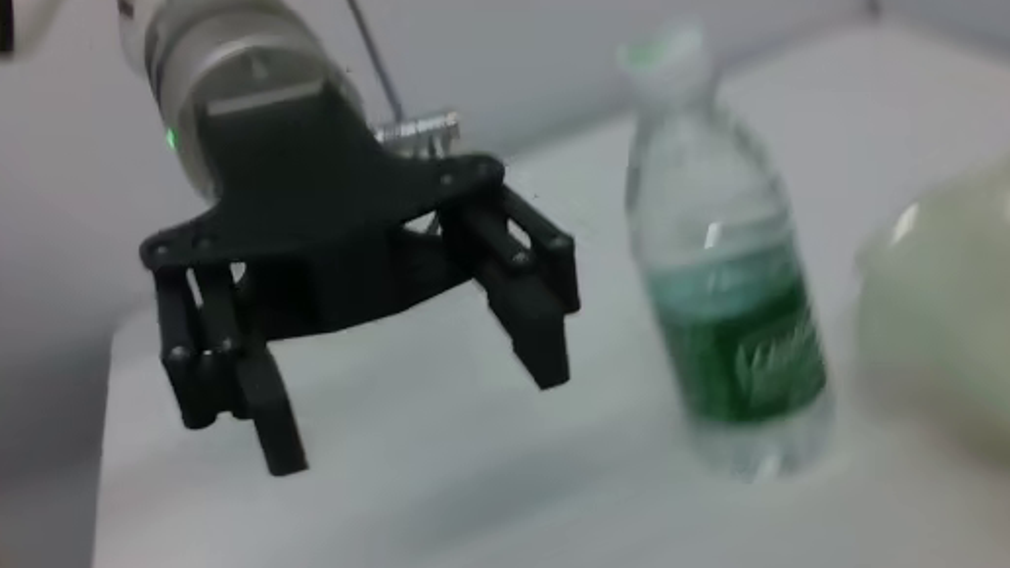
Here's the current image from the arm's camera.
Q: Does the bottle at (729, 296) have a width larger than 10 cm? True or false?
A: False.
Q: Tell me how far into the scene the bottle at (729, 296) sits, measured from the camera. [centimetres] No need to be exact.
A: 42
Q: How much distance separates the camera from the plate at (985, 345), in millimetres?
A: 489
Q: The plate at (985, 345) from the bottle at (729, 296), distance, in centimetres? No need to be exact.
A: 13
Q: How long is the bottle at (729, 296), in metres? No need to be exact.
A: 0.18
